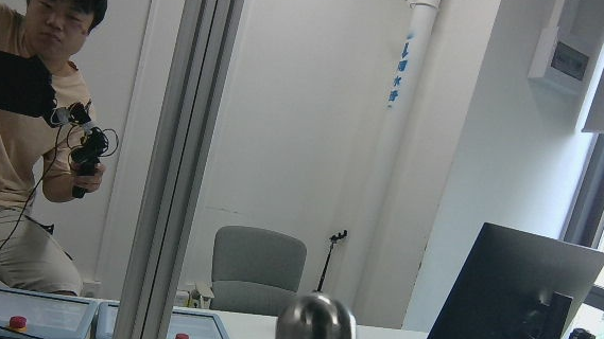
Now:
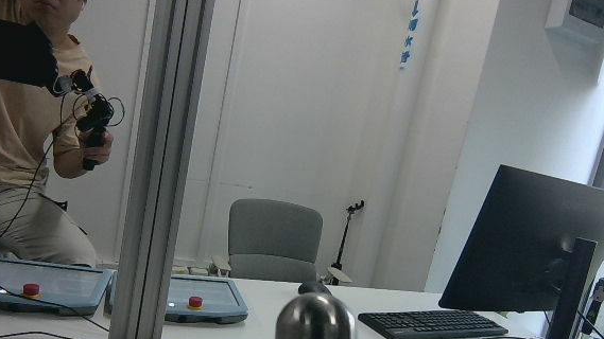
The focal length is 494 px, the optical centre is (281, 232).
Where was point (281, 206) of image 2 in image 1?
[267, 235]
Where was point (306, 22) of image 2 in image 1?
[299, 56]
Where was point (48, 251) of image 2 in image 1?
[32, 276]
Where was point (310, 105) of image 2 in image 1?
[299, 135]
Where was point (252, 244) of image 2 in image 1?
[235, 271]
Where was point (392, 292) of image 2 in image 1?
[373, 330]
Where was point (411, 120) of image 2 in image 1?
[396, 156]
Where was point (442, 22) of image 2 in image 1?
[430, 65]
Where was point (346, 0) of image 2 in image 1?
[339, 37]
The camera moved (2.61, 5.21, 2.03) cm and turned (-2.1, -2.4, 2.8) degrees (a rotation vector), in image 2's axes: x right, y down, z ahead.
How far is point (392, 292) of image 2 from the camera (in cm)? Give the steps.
Same point in image 1: (373, 330)
Lens distortion: small
Corrected for the turn = (373, 330) rotated by (2.1, 2.4, -2.8) degrees = (398, 307)
Disparity in y = 307 - 292 = 15 px
Pixels from centre = 307 - 232 = 75 px
Depth = (focal length × move down - pixels from centre × move ahead) / disparity = (494 × 5.21 - 75 × 2.03) / 15 = (2573.74 - 152.25) / 15 = 2421.49 / 15 = 161.4 cm
